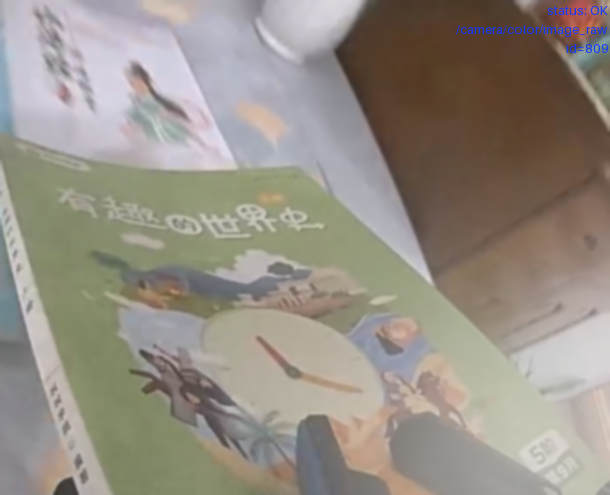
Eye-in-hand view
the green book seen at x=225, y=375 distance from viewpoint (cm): 14
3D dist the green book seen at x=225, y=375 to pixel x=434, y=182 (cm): 47
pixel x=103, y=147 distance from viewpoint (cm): 30
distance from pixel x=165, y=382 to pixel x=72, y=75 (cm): 26
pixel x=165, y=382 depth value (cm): 12
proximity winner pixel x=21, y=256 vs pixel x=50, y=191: pixel x=21, y=256
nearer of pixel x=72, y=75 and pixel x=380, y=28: pixel x=72, y=75
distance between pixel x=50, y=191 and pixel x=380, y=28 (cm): 56
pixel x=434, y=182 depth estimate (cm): 57
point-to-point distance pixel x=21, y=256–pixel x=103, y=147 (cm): 18
